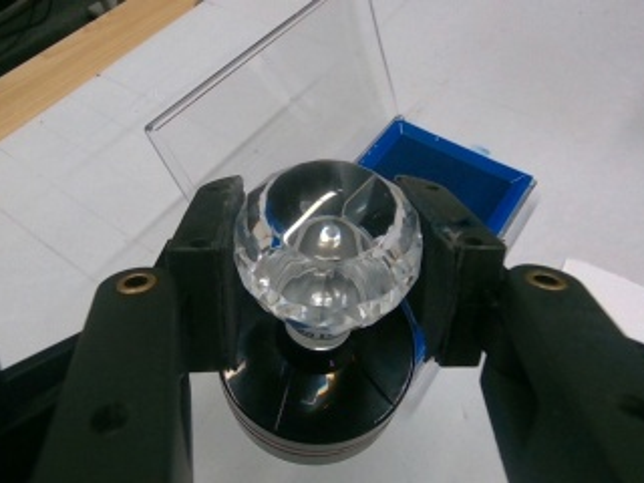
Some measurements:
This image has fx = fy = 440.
1. How much distance separates the camera from the spot at pixel [638, 272], in cm? Round it. Write numbers in words.
twenty-two centimetres
2. When you look at this picture and think about how far things are from the camera, which would you say is nearer, the spot at pixel [405, 455] or the spot at pixel [558, 69]?
the spot at pixel [405, 455]
3. Between the spot at pixel [592, 101] and the spot at pixel [602, 361], which is nearer the lens?
the spot at pixel [602, 361]
4. Is it more than 20 centimetres from the camera to the spot at pixel [212, 55]? Reply YES or NO.
YES
